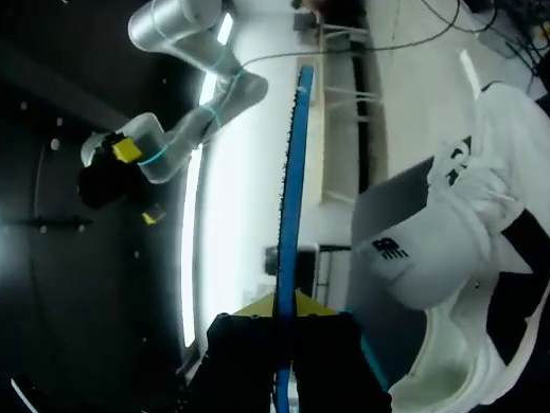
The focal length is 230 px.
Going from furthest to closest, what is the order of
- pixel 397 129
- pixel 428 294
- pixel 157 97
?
pixel 157 97, pixel 397 129, pixel 428 294

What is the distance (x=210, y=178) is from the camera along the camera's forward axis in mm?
3308

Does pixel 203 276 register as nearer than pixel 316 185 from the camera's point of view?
No

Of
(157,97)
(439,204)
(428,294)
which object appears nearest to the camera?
(428,294)

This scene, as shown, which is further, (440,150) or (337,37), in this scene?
(337,37)

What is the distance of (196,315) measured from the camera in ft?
10.66

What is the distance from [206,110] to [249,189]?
105.87 inches

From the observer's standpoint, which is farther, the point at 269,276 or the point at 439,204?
the point at 269,276

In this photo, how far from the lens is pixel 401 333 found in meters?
0.32

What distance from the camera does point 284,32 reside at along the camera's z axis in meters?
3.31

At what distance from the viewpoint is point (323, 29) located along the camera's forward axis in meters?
2.76

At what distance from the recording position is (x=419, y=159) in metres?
1.57

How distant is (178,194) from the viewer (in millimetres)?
3161

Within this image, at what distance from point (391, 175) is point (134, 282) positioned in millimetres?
3643

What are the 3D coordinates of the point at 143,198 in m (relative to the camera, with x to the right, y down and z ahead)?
(-0.206, -0.013, 0.308)

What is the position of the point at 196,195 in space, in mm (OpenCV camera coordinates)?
(-1216, -172, 3325)

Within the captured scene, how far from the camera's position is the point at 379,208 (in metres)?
0.55

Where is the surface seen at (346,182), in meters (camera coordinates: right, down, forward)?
(1.011, -0.342, 3.076)

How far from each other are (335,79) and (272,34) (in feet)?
5.27

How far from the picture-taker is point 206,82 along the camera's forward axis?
2939 millimetres

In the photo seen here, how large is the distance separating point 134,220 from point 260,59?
130.25 inches

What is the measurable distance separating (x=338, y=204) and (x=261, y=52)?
3013 millimetres

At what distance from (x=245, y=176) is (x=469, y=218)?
3206 mm
